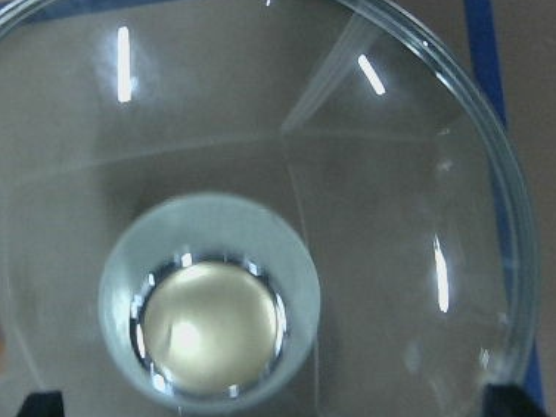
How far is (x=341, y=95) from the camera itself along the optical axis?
9.88 inches

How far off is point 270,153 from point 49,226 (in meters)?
0.085

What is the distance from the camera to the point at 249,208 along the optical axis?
216mm

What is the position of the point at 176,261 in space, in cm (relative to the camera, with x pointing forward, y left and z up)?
(19.4, 2.9, -1.5)

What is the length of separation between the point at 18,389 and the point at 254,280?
0.116 m

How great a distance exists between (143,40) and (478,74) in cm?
12.4

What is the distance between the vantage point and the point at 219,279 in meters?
0.192

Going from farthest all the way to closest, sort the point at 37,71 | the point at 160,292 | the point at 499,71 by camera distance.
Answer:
the point at 499,71, the point at 37,71, the point at 160,292

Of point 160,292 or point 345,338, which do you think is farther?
point 345,338

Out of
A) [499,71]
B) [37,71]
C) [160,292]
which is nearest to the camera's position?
[160,292]

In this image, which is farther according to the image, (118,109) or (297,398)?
(297,398)

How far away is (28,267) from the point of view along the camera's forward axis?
0.246 metres

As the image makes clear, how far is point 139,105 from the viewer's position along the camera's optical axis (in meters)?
0.243

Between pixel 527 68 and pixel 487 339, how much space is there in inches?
4.05

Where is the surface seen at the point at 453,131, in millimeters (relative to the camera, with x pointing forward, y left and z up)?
(258, -65, 29)

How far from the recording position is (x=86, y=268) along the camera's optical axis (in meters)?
0.248

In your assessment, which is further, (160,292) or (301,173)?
(301,173)

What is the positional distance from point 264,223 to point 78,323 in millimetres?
87

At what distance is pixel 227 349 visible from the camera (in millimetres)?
194

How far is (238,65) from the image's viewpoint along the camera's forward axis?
245 millimetres

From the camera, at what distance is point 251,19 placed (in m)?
0.244

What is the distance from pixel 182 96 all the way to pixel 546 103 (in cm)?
13.6

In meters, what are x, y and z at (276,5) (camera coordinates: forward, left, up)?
(0.244, 0.000, 0.074)
